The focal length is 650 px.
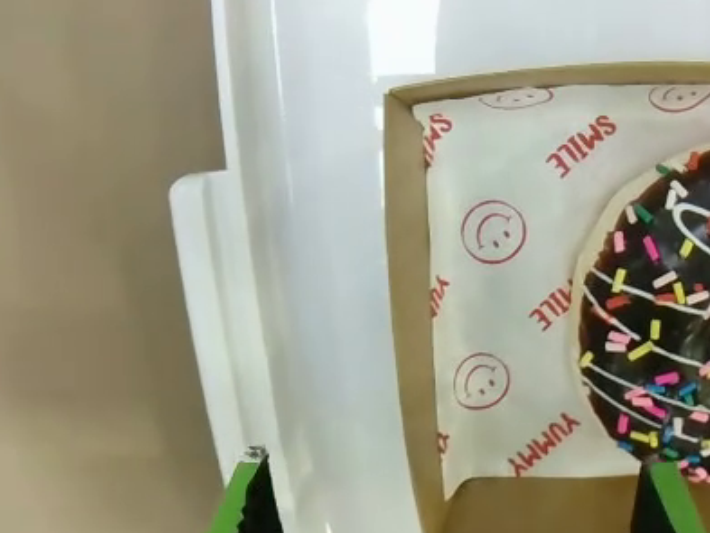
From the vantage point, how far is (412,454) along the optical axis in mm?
168

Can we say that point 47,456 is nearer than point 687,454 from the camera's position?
No

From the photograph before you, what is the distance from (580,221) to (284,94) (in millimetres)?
86

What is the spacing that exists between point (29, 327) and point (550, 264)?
17.3 centimetres

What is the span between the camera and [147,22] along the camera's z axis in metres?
0.18

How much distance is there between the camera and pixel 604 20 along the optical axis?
15.7 centimetres

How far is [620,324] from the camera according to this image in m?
0.14

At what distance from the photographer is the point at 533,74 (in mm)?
139

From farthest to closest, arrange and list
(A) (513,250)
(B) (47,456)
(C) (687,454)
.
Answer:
1. (B) (47,456)
2. (A) (513,250)
3. (C) (687,454)

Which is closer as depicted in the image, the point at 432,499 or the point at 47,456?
the point at 432,499

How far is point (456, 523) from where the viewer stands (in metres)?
0.18

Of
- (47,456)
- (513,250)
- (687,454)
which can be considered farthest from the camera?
(47,456)

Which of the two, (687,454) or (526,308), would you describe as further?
(526,308)

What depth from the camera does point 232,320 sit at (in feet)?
0.57

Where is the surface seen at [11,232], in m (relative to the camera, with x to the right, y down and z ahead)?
(-0.117, -0.012, 0.202)

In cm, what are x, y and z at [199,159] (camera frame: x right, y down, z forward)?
(-4.6, -3.1, 18.7)

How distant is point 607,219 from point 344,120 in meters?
0.07

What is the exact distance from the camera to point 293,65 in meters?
0.17

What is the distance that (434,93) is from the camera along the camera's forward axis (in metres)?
0.14

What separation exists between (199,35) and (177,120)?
0.084 feet

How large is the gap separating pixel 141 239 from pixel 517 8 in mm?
128

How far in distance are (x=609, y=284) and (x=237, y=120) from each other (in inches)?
3.93

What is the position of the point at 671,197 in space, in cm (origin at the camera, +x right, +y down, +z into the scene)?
(7.2, -1.6, 13.7)
